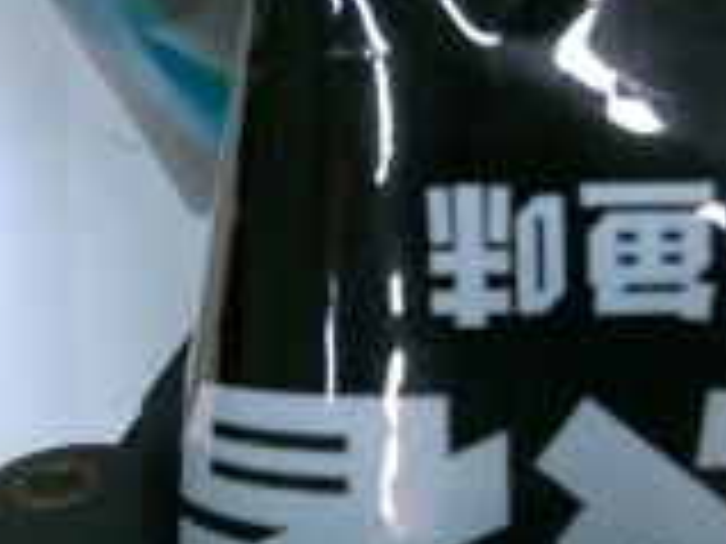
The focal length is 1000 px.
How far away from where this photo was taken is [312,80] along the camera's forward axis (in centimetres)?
6.2

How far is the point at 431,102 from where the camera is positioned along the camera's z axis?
59mm

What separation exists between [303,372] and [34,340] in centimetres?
11.0

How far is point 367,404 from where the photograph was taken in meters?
0.061

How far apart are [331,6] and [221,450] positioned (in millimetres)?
29

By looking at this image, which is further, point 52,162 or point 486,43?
point 52,162

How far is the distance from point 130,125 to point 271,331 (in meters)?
0.109

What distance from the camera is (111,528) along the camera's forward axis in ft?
0.243

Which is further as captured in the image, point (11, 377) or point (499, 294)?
point (11, 377)

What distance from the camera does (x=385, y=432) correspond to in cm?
6.1

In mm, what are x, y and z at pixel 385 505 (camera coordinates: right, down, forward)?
(2, 14, 62)

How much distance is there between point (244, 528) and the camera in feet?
0.218

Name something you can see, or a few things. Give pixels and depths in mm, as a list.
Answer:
- snack bag [655,281]: 57 mm

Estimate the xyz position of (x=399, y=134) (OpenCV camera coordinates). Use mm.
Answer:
(2, -8, 60)

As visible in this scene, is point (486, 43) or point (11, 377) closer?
point (486, 43)

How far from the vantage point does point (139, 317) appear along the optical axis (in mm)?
164

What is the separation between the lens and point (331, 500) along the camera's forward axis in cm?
6.3
